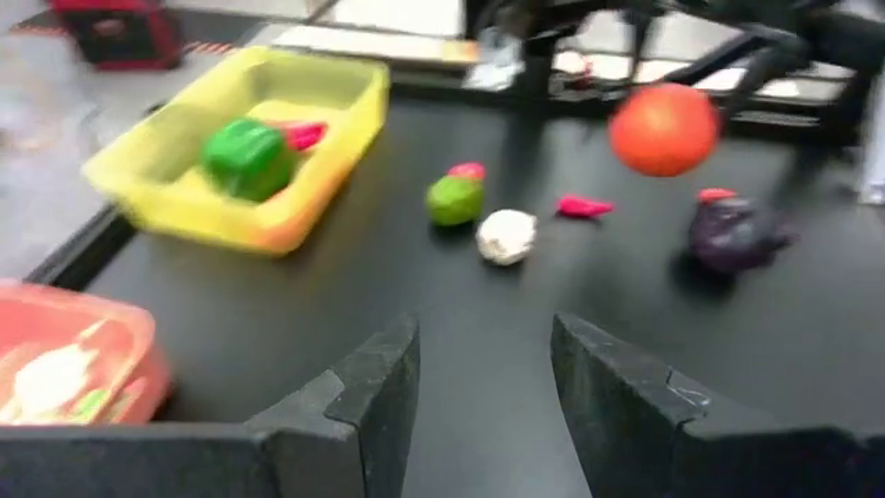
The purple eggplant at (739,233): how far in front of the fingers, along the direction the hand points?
About 9.8 inches
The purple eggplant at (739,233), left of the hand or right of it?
Right
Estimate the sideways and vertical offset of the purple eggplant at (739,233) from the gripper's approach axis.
Right 8.9 inches; down 2.1 inches
